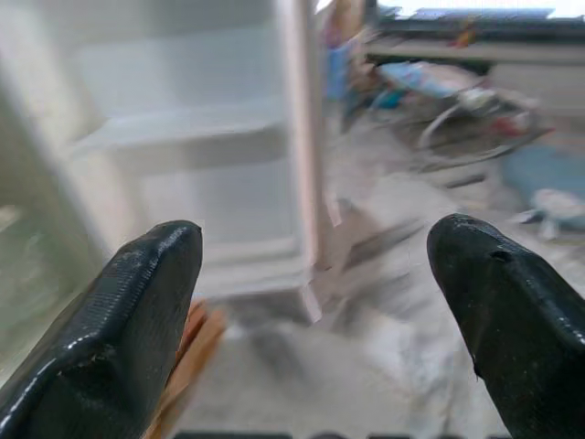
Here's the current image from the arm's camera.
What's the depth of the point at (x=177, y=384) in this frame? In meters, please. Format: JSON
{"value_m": 0.852}

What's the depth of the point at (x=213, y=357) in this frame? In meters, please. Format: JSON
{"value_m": 0.947}

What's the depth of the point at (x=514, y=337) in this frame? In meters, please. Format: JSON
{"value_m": 0.068}

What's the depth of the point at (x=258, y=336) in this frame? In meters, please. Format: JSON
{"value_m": 0.984}

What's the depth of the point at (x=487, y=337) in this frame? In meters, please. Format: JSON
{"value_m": 0.076}

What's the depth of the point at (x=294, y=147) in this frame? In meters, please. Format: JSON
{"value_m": 0.546}

